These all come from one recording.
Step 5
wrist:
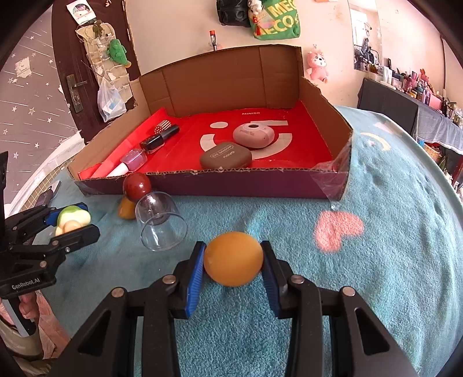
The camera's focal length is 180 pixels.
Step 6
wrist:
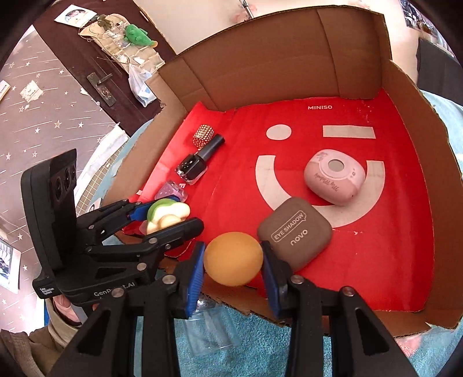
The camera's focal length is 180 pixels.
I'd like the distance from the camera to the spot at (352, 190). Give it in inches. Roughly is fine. 4 in
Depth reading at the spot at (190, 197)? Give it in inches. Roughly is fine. 8 in
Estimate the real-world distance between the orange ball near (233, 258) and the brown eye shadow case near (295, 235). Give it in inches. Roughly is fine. 2 in
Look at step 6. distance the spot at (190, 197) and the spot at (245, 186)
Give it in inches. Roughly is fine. 3 in
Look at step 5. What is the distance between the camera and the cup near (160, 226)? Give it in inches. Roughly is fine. 6 in
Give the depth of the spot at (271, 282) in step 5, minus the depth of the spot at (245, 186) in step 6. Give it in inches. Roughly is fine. -4 in
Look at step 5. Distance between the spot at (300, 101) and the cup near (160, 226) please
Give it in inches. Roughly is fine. 13 in
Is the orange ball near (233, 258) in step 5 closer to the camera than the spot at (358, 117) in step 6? yes
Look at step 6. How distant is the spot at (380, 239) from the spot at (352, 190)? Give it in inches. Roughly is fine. 2 in
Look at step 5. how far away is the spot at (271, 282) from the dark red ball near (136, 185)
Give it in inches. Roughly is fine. 5 in
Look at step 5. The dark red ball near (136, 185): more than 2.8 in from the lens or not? yes
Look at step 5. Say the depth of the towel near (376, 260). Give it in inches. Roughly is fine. 4 in
